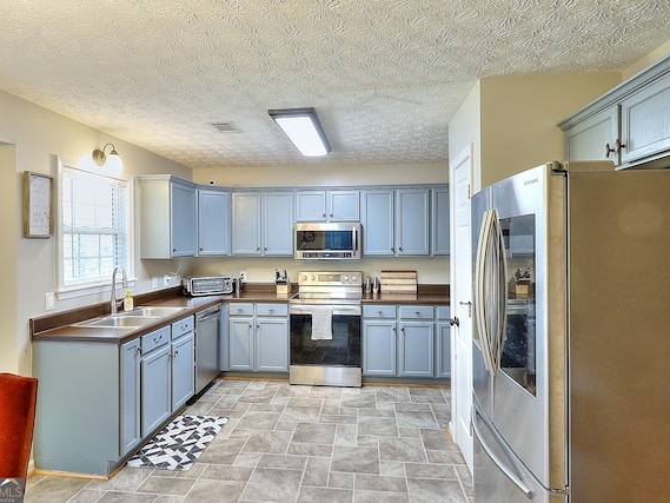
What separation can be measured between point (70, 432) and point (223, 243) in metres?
2.45

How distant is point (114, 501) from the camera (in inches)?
83.7

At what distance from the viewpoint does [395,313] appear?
12.8 ft

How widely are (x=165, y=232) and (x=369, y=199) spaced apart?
7.35 feet

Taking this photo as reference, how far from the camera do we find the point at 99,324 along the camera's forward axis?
2.86 metres

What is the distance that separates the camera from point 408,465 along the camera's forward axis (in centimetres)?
252

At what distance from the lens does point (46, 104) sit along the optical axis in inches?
97.0

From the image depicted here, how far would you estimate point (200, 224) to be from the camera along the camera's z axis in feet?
13.8

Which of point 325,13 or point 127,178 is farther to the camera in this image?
point 127,178

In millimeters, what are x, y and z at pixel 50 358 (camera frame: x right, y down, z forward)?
(-1887, 709, 2380)

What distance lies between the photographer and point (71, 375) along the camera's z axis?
2.37 m

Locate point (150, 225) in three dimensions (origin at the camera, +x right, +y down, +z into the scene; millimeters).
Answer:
(-1856, -259, 3635)

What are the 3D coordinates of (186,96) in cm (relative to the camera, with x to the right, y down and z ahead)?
(-97, -102, 238)

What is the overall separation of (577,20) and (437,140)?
6.26ft

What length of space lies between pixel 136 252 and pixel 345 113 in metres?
2.41

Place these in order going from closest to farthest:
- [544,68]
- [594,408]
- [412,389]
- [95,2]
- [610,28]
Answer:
[594,408], [95,2], [610,28], [544,68], [412,389]

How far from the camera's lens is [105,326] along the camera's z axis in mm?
2682

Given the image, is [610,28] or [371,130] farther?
[371,130]

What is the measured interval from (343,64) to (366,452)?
256 cm

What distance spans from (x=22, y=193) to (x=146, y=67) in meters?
1.23

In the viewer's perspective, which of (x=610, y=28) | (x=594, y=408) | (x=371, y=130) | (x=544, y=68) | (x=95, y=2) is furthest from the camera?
(x=371, y=130)

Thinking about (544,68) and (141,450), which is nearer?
(544,68)

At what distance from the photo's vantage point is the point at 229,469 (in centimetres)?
245
